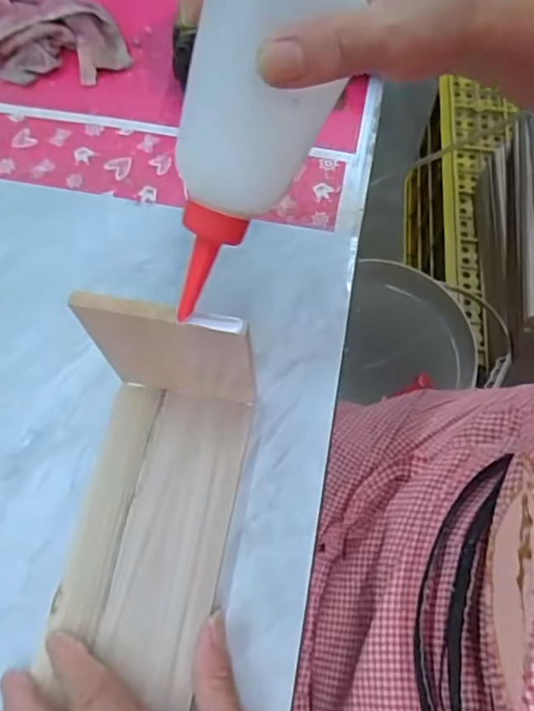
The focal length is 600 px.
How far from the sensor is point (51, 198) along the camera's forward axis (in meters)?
0.457

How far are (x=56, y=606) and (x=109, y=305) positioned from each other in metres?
0.177

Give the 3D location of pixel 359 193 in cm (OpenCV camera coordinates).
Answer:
(7.6, -13.2, 47.4)

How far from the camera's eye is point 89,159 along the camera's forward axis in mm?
492

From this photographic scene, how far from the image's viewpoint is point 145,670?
1.074 ft

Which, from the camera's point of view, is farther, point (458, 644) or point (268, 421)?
point (268, 421)

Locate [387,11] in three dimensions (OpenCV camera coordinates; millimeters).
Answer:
(46, -132, 220)

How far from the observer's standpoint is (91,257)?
0.436 metres

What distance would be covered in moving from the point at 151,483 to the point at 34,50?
40.6cm

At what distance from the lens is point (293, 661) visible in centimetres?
33.7

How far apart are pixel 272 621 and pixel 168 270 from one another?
0.241 metres

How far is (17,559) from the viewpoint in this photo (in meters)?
0.363

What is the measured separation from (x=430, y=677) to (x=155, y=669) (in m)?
0.149

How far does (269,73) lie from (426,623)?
11.90 inches

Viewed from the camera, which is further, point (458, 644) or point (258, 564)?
point (258, 564)

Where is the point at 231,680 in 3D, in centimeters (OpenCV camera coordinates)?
(-1.8, 17.0, 32.1)

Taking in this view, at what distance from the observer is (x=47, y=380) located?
0.401 meters

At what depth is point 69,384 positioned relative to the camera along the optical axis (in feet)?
1.312

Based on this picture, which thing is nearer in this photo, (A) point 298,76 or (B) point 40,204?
(A) point 298,76

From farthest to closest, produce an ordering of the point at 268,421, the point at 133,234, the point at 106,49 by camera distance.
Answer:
the point at 106,49
the point at 133,234
the point at 268,421

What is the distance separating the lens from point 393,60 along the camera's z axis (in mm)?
224

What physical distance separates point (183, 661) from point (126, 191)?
338 millimetres

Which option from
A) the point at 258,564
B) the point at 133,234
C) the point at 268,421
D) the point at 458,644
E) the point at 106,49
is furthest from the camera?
the point at 106,49
